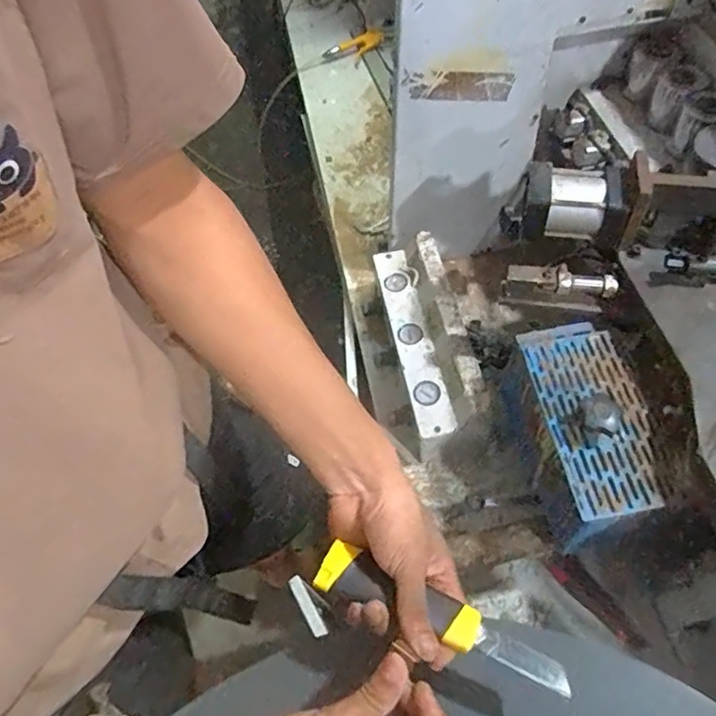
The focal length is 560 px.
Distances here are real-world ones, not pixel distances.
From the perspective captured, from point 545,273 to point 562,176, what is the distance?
4.81 inches

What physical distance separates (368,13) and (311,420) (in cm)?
154.1

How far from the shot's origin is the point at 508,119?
0.874m

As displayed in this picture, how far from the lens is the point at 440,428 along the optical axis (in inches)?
32.65

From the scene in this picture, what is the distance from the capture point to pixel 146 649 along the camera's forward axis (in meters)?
0.538

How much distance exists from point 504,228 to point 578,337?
332 mm

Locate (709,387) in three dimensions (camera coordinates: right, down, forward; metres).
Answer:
(0.391, 0.032, 0.600)

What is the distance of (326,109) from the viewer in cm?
146.2

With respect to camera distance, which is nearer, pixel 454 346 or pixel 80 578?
pixel 80 578

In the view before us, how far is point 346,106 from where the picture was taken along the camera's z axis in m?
1.460

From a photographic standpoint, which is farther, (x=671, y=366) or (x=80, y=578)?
(x=671, y=366)

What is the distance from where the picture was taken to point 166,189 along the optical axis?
1.380 ft

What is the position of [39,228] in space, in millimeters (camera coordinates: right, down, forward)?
(-151, -63, 275)

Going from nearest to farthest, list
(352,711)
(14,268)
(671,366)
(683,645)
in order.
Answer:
(14,268), (352,711), (671,366), (683,645)

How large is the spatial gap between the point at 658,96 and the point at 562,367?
469 mm

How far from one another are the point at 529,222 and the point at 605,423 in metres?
0.436

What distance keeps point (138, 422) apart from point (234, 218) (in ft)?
0.557

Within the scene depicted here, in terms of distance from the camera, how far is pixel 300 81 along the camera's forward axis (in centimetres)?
152.2

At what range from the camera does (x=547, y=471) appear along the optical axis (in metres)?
0.698

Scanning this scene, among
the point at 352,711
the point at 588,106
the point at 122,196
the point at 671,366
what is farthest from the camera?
the point at 588,106

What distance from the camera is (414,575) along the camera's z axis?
16.25 inches

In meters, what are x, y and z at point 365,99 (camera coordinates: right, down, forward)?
(0.023, -0.700, 1.462)

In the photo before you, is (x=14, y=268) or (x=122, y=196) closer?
(x=14, y=268)
